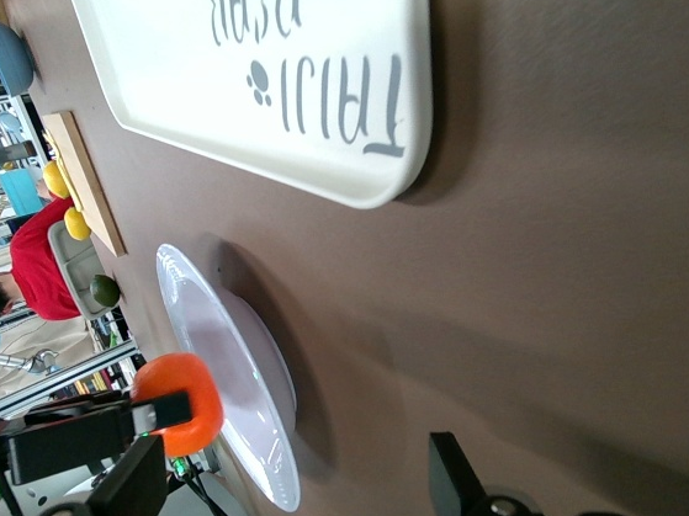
which one closer to camera, the point at (568,394) or the point at (493,509)?

point at (493,509)

Distance of the point at (578,232) from the lens (centimetres)?

11.8

Depth-wise, which is further back, the point at (492,262) or the point at (56,435)?

point at (56,435)

How much farther into the scene does the point at (11,294) lie than the point at (295,32) (centimetres)?

166.3

If I drew a straight line from the point at (295,32) to the point at (56,435), how long would it be (centimetres)?

28.8

